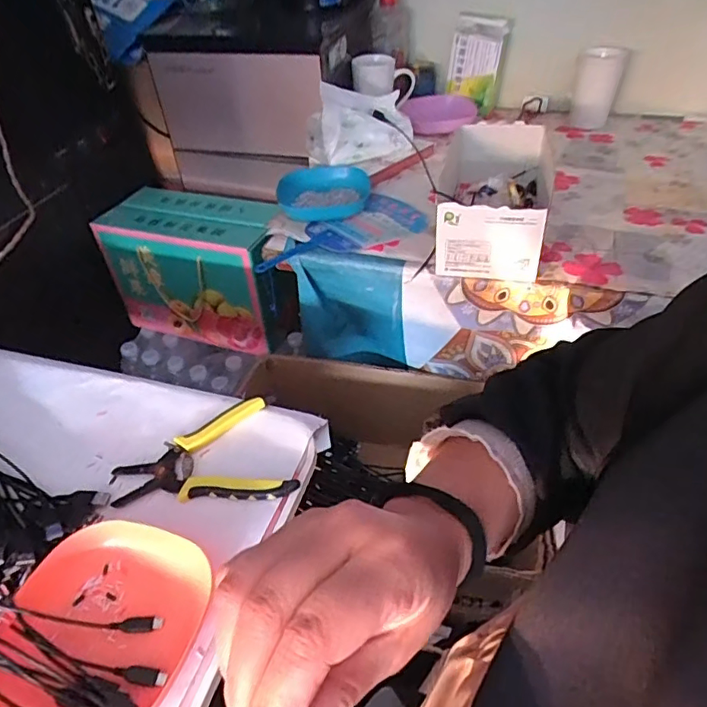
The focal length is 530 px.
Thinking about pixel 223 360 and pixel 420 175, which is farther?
pixel 223 360

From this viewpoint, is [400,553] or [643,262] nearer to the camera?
[400,553]

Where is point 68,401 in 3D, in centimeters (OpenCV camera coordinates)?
(-30.1, 5.1, 56.5)

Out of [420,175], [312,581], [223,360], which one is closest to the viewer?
[312,581]

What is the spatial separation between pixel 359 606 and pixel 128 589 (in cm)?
30.5

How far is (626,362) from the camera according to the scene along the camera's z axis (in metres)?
0.300

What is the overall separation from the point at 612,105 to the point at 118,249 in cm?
92.8

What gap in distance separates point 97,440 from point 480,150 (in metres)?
0.629

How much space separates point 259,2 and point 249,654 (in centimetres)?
106.1

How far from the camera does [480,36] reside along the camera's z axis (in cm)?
92.5

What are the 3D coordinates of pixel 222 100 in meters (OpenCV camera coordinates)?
(-0.222, -0.427, 0.903)

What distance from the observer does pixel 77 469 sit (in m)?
0.504

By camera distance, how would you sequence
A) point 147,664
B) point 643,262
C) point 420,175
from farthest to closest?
point 420,175 → point 643,262 → point 147,664

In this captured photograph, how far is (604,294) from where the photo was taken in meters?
0.620

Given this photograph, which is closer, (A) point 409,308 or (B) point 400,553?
(B) point 400,553

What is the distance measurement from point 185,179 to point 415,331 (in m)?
0.593

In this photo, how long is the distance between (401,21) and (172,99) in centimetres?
42.4

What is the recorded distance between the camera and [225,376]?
3.326ft

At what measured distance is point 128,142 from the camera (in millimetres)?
990

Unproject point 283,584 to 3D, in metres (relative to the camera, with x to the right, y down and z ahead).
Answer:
(-0.025, 0.082, 0.188)

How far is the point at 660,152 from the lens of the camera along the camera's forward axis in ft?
2.847

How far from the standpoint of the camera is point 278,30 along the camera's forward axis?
3.173ft

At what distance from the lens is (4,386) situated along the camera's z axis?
589 mm
